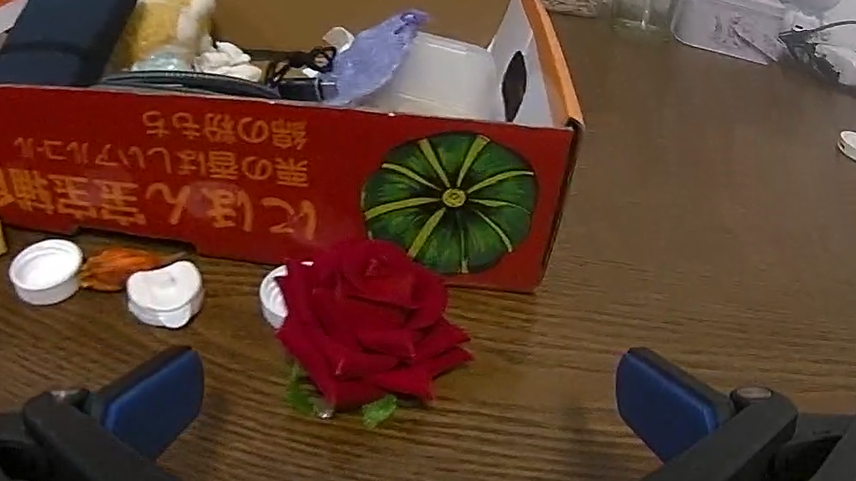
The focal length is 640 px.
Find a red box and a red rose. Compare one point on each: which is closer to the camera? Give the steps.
Red box: at (207, 173), depth ≈ 21.6 cm
Red rose: at (371, 325), depth ≈ 18.2 cm
Comparison: 18.2 < 21.6
Closer: red rose
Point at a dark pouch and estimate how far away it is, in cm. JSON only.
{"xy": [66, 28], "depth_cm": 28.5}
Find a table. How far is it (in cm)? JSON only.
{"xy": [711, 251], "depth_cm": 27.1}
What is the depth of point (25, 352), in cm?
18.8
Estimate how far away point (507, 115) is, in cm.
30.7
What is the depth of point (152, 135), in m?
0.209
